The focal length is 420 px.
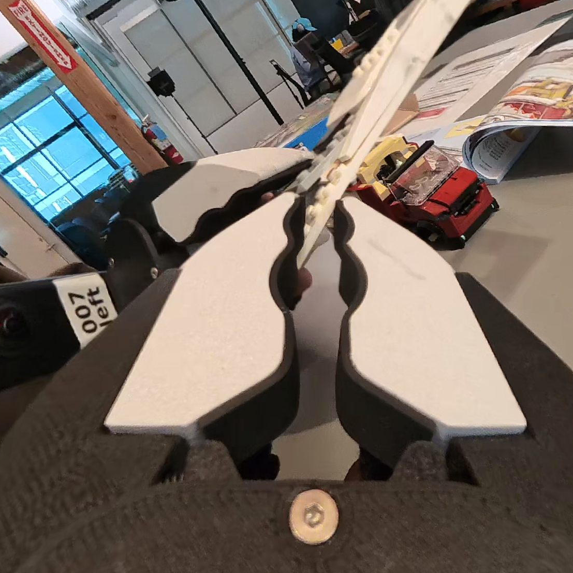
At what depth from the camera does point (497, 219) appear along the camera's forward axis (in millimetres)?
275

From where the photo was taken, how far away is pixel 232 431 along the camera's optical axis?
2.86 inches

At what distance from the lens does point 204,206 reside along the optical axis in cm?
18.4

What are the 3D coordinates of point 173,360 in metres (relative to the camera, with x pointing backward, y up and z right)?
(-0.079, -0.012, -0.019)

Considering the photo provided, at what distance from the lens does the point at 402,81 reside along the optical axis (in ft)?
0.399

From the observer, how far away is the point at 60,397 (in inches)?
2.94

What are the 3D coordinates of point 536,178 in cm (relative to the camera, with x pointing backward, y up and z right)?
(-27.9, 8.1, 18.3)

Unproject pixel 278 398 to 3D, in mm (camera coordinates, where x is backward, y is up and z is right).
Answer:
(-76, -18, -1)

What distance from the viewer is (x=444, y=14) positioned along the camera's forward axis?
0.384 ft

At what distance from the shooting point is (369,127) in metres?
0.125

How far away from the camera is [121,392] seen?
2.93 inches

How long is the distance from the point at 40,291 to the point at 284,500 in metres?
0.197

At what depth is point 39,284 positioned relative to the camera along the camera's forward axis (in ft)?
0.706
